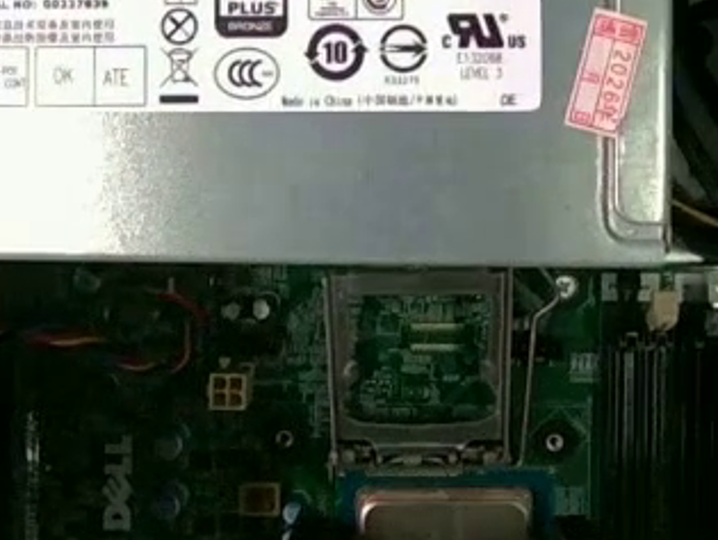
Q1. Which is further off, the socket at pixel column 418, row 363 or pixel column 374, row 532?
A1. socket at pixel column 418, row 363

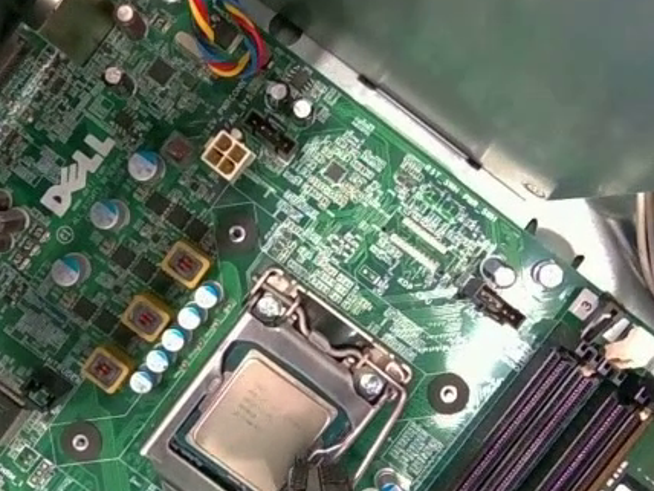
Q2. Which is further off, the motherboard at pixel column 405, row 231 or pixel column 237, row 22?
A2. motherboard at pixel column 405, row 231

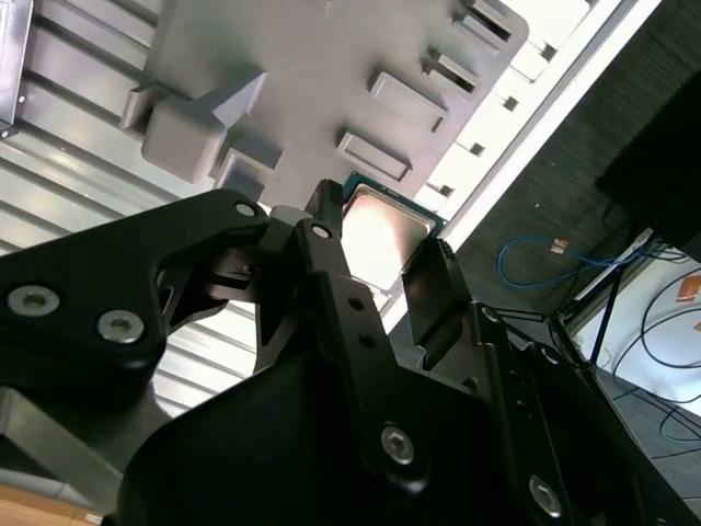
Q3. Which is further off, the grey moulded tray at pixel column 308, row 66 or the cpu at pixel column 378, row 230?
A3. grey moulded tray

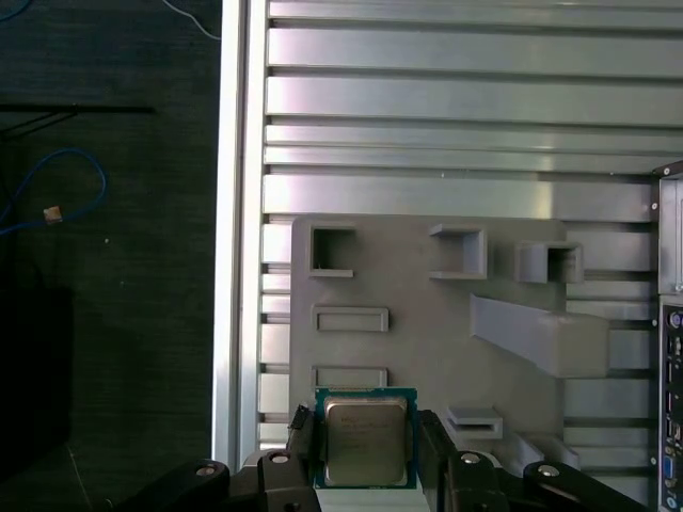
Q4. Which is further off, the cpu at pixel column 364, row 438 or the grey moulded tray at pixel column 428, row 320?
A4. grey moulded tray

